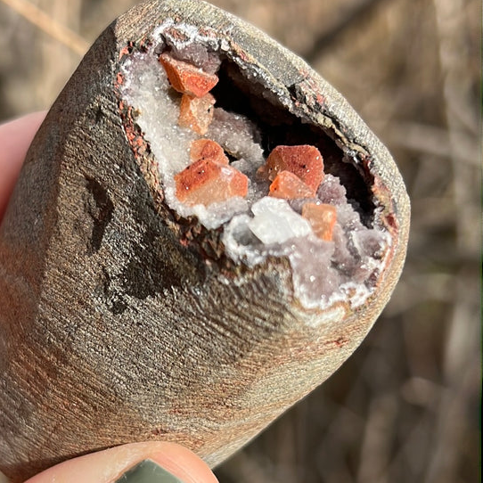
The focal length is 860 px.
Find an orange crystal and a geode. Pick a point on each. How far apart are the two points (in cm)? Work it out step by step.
Orange crystal: at (209, 183), depth: about 8.7 cm
Geode: at (178, 248), depth: about 8.5 cm
Gap across the image: about 0.7 cm
Depth gap = 8.7 - 8.5 = 0.2 cm
Straight-line distance = sqrt(gap across the image^2 + depth gap^2) = sqrt(0.7^2 + 0.2^2) = 0.7 cm
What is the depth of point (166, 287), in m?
0.088
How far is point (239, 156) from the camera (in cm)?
9.6
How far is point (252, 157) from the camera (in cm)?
9.7
